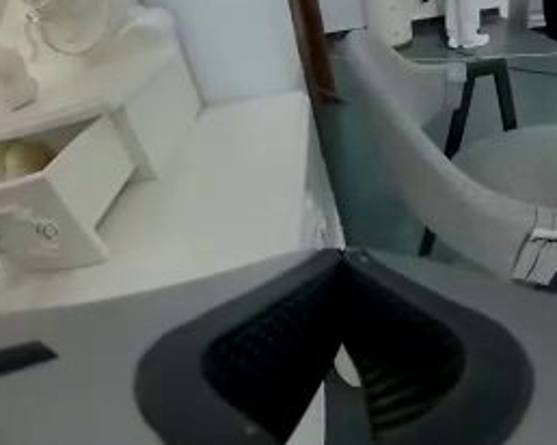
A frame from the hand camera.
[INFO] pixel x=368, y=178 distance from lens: 1415 mm
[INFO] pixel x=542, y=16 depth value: 2115 mm
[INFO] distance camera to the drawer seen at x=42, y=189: 187 mm
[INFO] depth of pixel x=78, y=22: 286 mm
